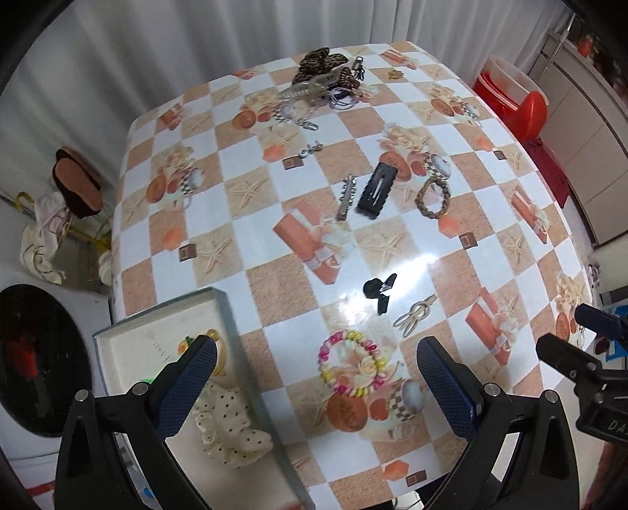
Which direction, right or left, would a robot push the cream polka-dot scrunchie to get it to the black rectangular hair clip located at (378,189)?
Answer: right
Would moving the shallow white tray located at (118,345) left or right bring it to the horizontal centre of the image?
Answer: right
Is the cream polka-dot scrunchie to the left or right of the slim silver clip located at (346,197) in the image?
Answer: left
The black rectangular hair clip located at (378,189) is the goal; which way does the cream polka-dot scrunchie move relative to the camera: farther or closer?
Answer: farther
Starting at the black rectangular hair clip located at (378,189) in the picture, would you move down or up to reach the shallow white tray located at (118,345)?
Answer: down
